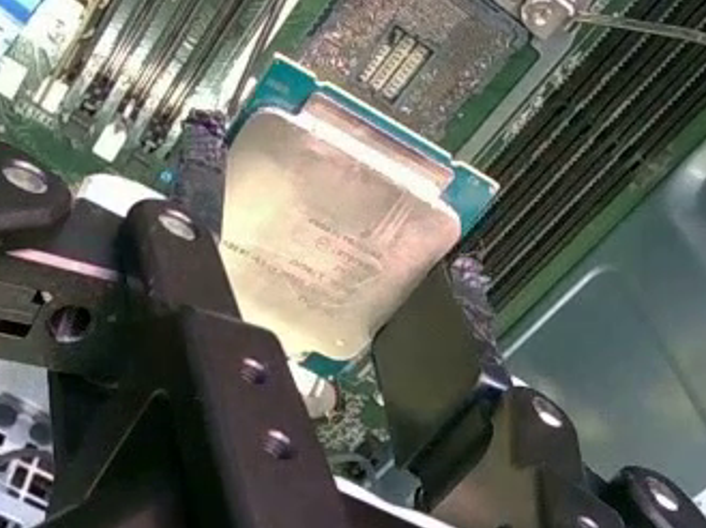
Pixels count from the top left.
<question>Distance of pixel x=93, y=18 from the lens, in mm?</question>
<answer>Approximately 237 millimetres.</answer>
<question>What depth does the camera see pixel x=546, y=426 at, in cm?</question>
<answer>12.2 centimetres from the camera.</answer>
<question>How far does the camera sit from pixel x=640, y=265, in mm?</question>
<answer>I'd estimate 266 millimetres.</answer>
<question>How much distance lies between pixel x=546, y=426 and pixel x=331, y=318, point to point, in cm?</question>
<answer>Looks like 5.0 centimetres.</answer>
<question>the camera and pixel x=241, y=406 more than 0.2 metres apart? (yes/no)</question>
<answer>No</answer>
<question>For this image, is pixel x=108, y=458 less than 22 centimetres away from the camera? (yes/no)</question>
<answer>Yes</answer>
